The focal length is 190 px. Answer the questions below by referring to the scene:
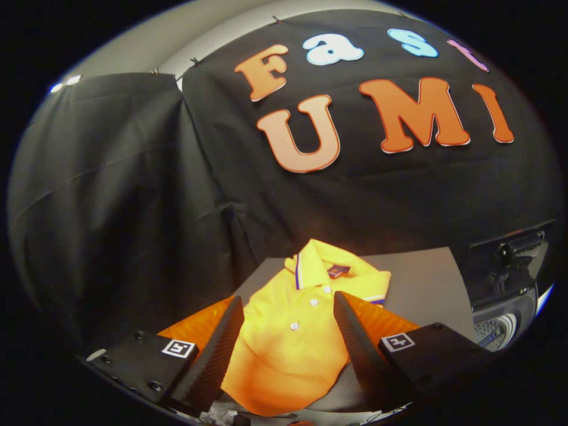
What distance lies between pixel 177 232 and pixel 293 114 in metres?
0.676

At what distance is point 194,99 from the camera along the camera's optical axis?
2.241 ft

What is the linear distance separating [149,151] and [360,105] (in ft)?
2.602

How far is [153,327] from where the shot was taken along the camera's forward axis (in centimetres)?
44.9

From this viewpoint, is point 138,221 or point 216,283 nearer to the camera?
point 138,221

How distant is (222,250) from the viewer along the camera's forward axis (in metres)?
0.796

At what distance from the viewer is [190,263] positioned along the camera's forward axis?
0.663 m

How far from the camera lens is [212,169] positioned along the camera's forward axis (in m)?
0.803

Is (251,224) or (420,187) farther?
(251,224)

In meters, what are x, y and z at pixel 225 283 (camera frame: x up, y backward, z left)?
(-0.360, -0.773, 0.265)

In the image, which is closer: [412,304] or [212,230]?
[412,304]

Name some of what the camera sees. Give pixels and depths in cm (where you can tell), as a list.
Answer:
- yellow polo shirt (287, 349)
- grey table (423, 289): 20.9 cm
- ribbed drum (494, 332)
- washing machine (512, 314)

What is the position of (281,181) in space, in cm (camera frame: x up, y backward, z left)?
(14.9, -78.9, 1.1)

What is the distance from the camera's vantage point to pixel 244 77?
24.16 inches

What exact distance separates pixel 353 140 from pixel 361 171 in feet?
0.436

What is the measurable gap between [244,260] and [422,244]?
825 mm

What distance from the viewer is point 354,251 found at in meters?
0.787

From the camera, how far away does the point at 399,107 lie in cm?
45.7
